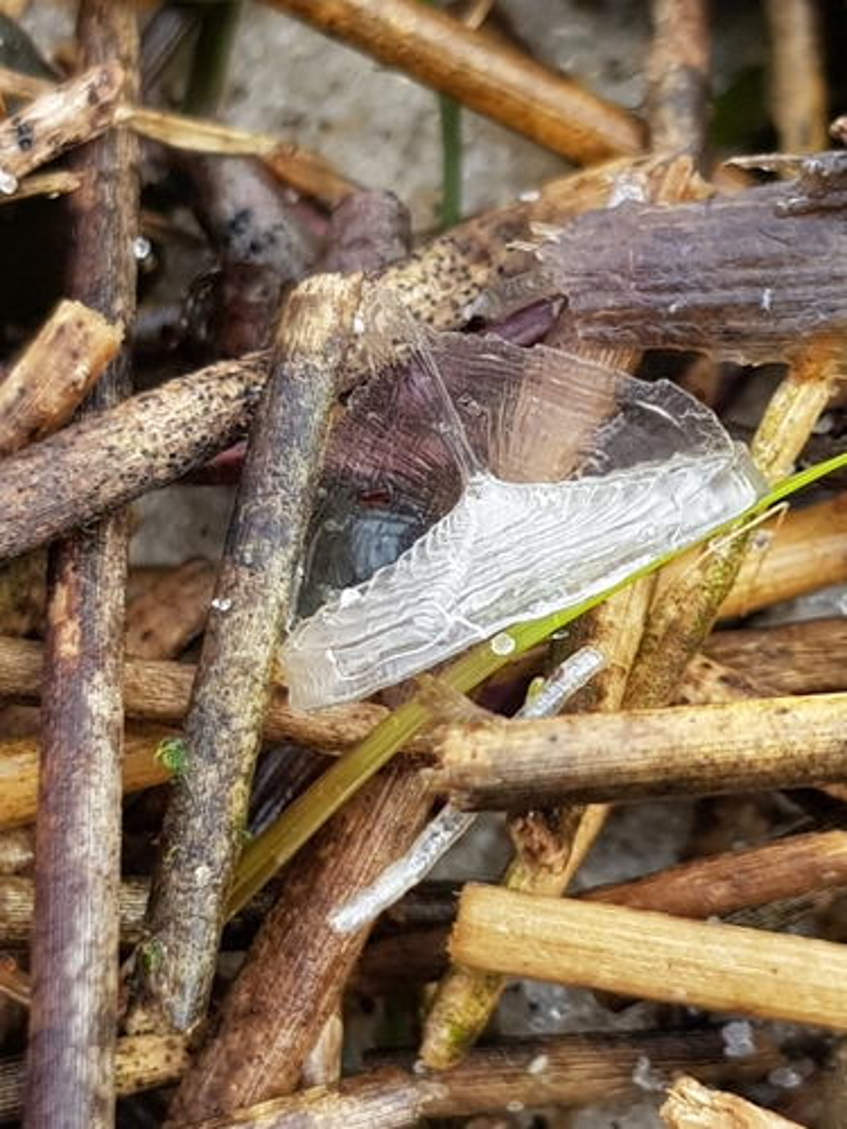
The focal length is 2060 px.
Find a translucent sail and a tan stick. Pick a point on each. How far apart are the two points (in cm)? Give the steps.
Translucent sail: pixel (511, 506), depth ≈ 19.9 cm
Tan stick: pixel (240, 655), depth ≈ 19.0 cm
Difference in the image plane ≈ 2.9 cm
Depth difference = 19.9 − 19.0 = 0.9 cm
Straight-line distance = √(difference in the image plane² + depth difference²) = √(2.9² + 0.9²) = 3.0 cm
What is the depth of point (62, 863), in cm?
18.6
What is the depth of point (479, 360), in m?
0.203
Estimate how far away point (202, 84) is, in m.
0.248
